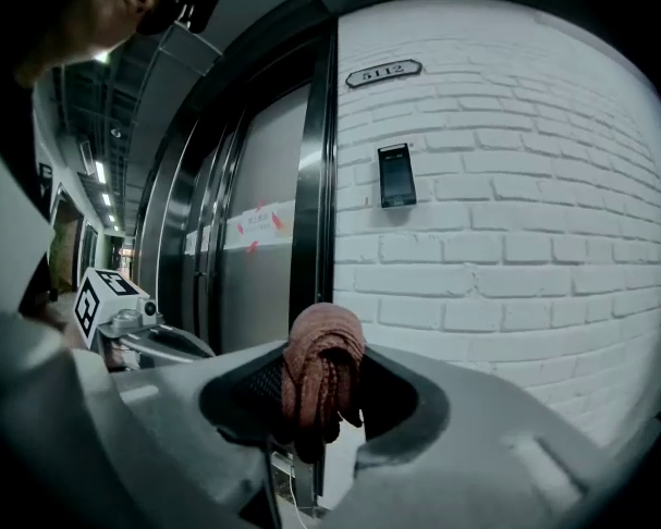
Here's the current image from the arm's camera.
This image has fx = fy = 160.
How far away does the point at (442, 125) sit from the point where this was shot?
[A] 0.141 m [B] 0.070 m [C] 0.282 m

C

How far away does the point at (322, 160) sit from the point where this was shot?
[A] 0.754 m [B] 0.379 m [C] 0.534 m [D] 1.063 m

B

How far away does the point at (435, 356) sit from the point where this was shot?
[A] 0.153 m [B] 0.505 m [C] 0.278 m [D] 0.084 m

C

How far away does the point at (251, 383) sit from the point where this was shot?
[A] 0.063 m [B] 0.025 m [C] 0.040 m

A

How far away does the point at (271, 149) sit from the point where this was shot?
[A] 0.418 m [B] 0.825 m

B

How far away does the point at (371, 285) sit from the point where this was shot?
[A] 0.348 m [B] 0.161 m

A

